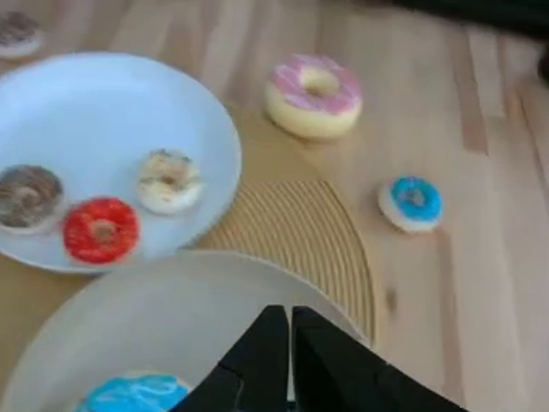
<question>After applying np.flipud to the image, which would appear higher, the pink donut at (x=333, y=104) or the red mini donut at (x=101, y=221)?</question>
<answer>the red mini donut</answer>
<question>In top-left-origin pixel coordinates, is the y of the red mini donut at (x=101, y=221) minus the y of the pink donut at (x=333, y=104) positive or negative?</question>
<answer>positive</answer>
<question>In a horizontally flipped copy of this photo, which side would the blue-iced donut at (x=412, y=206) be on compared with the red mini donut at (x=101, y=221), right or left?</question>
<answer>left</answer>
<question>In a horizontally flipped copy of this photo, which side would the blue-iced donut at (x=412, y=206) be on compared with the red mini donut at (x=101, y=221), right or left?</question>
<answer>left</answer>
